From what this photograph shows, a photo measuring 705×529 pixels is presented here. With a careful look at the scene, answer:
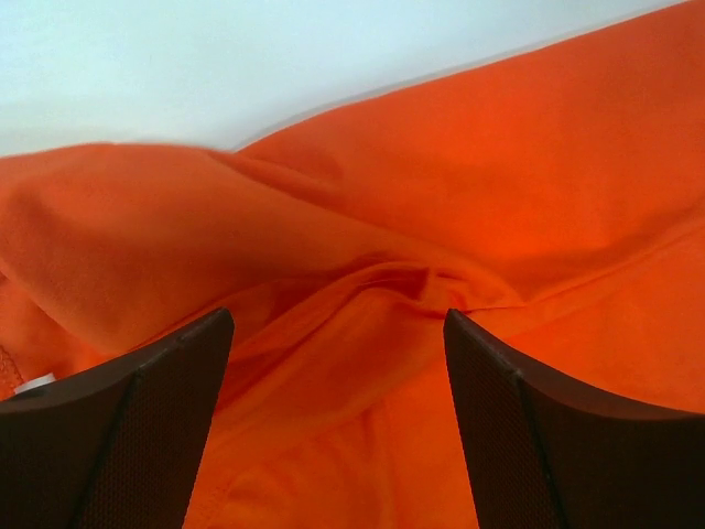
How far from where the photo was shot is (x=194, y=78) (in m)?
0.19

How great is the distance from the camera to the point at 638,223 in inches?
10.39

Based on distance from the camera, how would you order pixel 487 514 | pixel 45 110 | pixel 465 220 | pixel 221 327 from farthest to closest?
pixel 465 220 > pixel 45 110 > pixel 221 327 > pixel 487 514

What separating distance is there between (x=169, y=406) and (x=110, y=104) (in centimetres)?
14.7

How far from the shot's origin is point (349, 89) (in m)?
0.21

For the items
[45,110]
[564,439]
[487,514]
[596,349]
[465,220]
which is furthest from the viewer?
[596,349]

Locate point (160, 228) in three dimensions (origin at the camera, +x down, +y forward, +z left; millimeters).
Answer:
(-17, 187, 83)

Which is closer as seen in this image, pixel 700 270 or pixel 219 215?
pixel 219 215

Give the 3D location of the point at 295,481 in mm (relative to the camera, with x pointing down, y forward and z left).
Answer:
(105, 212, 28)

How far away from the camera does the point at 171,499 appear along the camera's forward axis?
0.335ft

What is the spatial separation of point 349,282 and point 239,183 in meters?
0.07

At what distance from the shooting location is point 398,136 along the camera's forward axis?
0.717 feet

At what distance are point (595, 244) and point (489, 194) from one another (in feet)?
0.25

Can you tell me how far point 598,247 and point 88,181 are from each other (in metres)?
0.27

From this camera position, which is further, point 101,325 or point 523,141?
point 523,141

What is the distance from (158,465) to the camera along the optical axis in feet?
0.31

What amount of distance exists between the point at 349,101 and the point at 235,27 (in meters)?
0.06

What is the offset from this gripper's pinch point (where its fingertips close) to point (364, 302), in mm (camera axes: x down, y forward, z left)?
(0, 58, -12)

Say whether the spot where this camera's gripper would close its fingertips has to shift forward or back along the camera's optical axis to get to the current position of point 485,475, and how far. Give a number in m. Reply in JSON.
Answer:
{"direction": "back", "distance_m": 0.046}

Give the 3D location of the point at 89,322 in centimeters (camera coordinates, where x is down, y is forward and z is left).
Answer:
(2.3, 18.0, 11.0)

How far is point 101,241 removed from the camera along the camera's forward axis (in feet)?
0.60

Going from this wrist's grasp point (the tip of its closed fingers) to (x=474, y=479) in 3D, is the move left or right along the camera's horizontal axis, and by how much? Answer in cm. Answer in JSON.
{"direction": "right", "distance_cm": 3.8}

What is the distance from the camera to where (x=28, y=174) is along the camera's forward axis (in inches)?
6.87

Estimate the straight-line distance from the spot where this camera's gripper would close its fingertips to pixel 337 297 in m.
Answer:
0.05

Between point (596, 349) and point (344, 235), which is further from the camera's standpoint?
point (596, 349)

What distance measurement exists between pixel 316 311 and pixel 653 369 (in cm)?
23.3

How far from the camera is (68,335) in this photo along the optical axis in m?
0.18
